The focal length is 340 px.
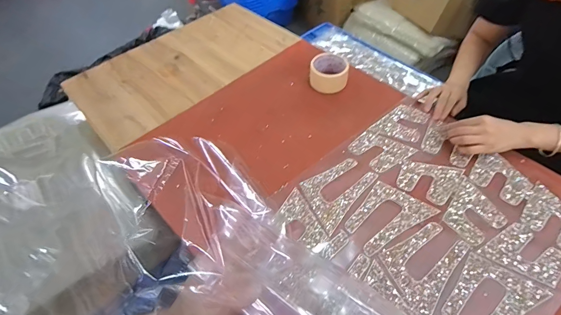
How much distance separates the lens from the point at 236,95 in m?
0.834

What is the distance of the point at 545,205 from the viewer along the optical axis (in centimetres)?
61.1

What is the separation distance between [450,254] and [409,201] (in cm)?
11.1

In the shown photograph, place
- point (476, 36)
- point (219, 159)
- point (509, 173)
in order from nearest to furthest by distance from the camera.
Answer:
point (219, 159), point (509, 173), point (476, 36)

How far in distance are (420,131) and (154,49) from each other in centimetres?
76.7

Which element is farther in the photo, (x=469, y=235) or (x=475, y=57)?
(x=475, y=57)

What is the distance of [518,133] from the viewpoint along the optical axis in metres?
0.653

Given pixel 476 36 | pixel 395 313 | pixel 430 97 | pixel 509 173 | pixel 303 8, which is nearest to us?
pixel 395 313

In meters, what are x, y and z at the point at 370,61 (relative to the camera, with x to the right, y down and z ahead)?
(0.361, -0.389, 1.359)

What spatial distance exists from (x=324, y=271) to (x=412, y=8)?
1726mm

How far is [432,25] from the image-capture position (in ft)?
5.739

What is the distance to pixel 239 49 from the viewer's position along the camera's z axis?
37.83 inches

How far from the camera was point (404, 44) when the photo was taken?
182.5 centimetres

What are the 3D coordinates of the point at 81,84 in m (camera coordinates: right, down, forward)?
(-0.533, -0.197, 0.902)

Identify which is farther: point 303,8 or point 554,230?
point 303,8

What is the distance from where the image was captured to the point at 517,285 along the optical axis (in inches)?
20.87

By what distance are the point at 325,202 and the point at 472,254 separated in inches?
10.23

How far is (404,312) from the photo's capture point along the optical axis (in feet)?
1.683

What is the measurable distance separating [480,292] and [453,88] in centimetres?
46.6

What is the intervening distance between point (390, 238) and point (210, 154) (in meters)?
0.386

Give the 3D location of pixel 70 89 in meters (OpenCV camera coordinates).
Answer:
(-0.564, -0.182, 0.903)

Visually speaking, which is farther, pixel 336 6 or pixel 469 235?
pixel 336 6

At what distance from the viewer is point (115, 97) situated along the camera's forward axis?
914 mm
